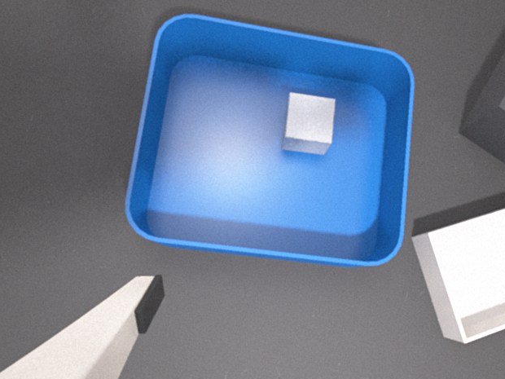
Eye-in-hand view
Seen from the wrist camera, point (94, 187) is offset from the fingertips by 18.8 centimeters left.
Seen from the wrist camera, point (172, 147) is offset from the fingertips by 12.7 centimeters left.
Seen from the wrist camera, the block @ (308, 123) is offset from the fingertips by 1.2 centimeters left.
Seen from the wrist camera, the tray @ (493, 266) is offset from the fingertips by 15.5 centimeters right.
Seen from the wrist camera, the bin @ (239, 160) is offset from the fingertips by 7.1 centimeters left.
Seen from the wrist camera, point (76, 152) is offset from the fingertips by 20.3 centimeters left.
